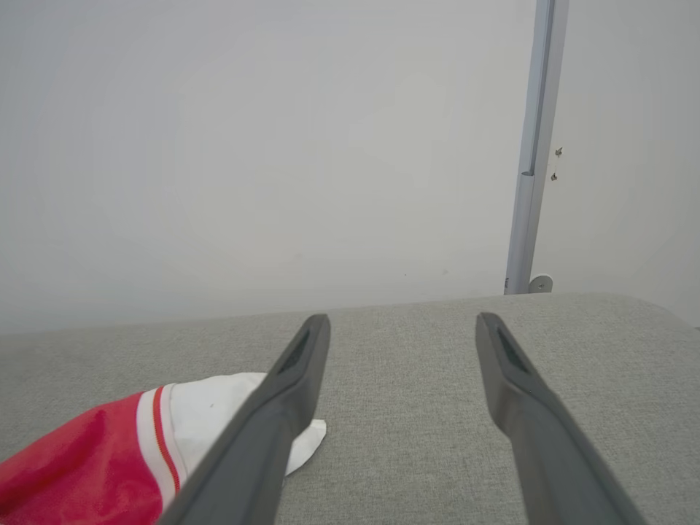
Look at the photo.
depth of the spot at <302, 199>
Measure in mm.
About 513 mm
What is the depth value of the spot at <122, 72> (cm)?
About 45 cm
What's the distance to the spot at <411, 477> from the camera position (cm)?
About 23 cm
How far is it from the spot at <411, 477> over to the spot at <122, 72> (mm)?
About 522 mm
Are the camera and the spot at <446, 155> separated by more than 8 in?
Yep
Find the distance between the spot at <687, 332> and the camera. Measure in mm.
About 320 mm
